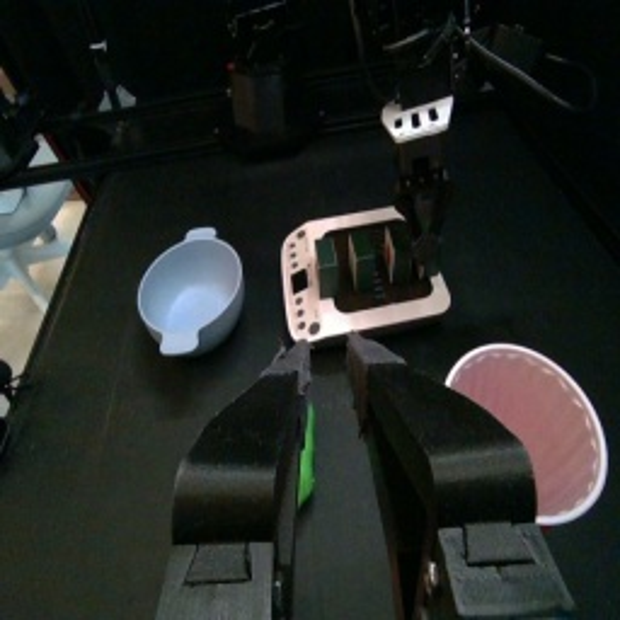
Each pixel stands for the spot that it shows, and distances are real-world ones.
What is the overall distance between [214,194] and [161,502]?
1.216 ft

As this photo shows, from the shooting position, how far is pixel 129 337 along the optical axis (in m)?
0.46

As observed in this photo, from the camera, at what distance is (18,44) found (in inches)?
25.03

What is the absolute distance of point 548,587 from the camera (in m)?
0.06

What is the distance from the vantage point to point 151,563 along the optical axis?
31.8 centimetres

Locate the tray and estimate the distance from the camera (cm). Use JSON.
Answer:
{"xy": [366, 262], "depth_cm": 40.6}

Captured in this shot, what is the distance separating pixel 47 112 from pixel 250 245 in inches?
18.99

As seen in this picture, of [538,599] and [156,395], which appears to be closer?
[538,599]

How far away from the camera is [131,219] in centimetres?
58.9

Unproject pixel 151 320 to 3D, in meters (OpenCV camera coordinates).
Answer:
(-0.176, 0.011, 0.417)

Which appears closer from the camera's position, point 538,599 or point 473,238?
point 538,599

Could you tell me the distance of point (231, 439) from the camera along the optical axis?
8.2 centimetres

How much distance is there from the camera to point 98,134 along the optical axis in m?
0.71

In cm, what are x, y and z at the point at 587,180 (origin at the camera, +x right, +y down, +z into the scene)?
(35.8, -12.4, 48.9)

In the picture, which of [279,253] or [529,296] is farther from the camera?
[279,253]

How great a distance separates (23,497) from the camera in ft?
1.17

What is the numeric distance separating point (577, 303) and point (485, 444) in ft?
1.44

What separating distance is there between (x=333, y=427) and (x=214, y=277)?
0.20 meters
